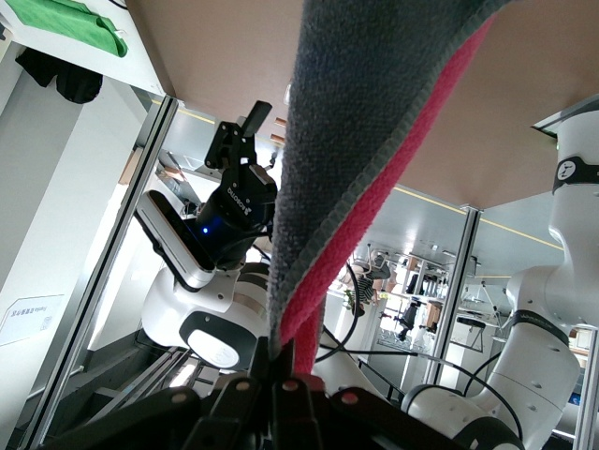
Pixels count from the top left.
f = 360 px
the spot at (11, 136) vs the spot at (51, 265) farther ... The spot at (51, 265)
which nearer the spot at (467, 157) vs the towel at pixel (373, 140) ... The towel at pixel (373, 140)
Distance (the towel at pixel (373, 140), the spot at (51, 265)) ... 302.2 centimetres
